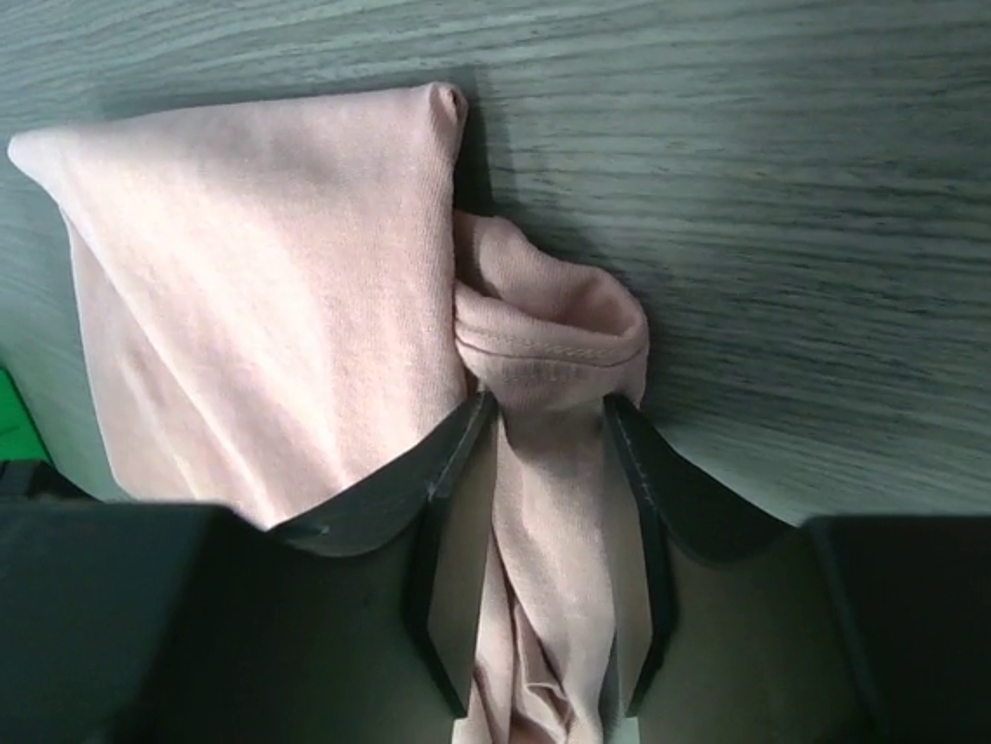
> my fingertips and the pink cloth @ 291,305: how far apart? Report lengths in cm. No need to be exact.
The pink cloth @ 291,305 lies roughly 7cm from the fingertips.
